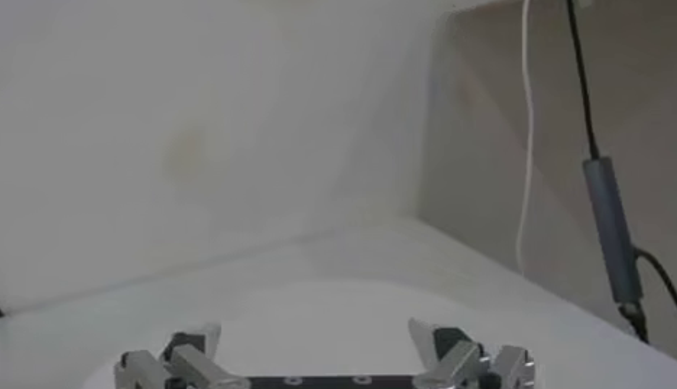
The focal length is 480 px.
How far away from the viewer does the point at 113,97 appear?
0.53 meters

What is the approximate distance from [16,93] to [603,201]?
59.2 centimetres

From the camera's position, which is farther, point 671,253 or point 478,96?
point 671,253

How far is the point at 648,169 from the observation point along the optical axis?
809 millimetres

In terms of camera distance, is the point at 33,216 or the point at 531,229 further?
the point at 531,229

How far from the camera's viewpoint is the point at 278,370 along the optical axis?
36.4 cm

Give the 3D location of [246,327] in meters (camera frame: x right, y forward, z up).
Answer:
(-0.080, 0.400, -0.115)

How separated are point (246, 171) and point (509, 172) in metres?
0.39

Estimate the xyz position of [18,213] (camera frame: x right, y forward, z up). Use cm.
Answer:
(-37.2, 51.8, -2.1)

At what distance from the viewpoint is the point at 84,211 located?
0.54m

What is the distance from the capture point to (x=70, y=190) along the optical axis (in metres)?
0.53

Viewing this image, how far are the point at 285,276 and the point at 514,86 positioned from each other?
425 mm

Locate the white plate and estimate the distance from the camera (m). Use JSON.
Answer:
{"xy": [305, 317], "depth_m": 0.408}

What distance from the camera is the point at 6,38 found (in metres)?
0.49

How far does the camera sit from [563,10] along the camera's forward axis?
2.225 ft

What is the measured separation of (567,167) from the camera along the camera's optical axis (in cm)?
76.1

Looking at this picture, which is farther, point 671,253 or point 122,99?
point 671,253

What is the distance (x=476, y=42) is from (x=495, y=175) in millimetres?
190
